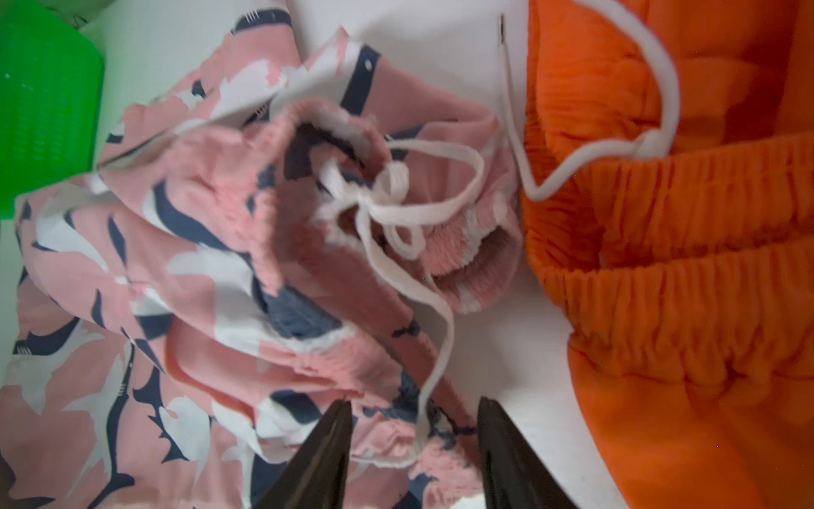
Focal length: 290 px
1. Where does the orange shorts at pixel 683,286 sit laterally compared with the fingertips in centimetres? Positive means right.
8.9
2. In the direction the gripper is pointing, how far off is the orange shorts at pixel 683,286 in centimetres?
1.7
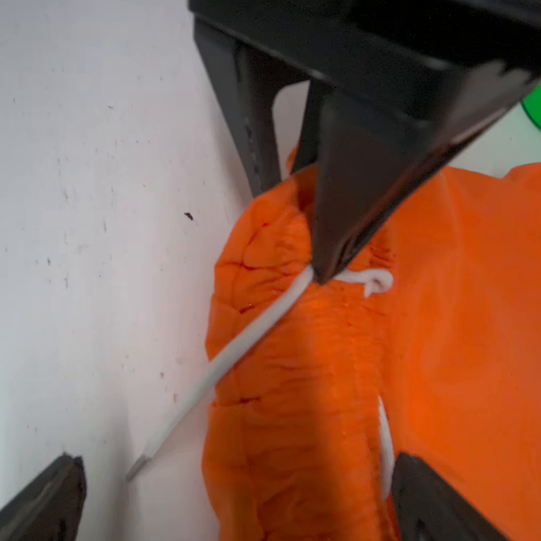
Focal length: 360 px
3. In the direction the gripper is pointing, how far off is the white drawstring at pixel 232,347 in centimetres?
3.4
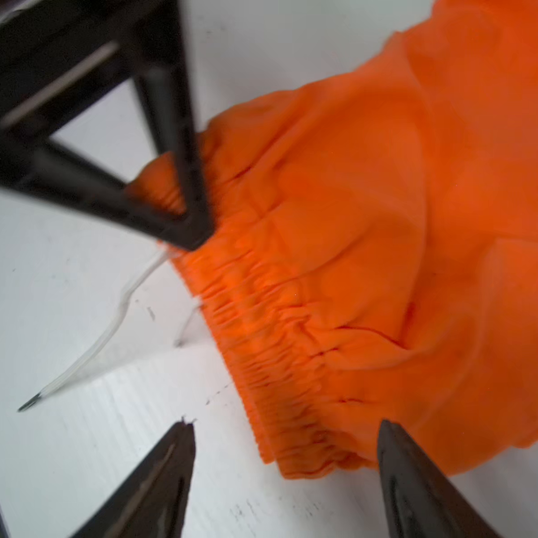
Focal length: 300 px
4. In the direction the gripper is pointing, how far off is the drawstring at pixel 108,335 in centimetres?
9.6
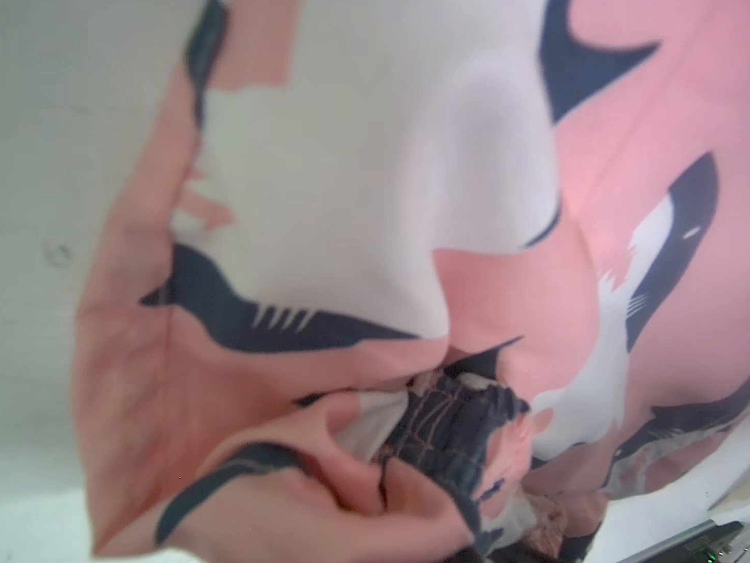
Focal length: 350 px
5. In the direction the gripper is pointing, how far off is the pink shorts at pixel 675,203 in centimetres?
4.1
